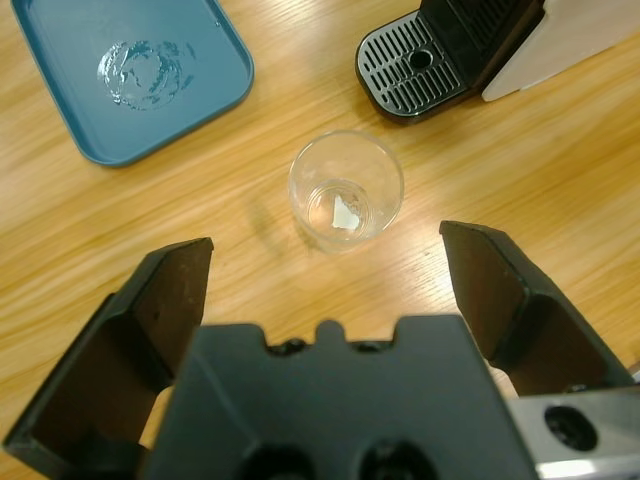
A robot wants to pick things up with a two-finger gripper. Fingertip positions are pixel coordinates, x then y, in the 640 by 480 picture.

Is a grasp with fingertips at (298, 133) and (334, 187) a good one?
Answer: Yes

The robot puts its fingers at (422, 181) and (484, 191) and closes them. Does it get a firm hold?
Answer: No

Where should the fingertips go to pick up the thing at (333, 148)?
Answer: [[362, 202], [363, 121]]

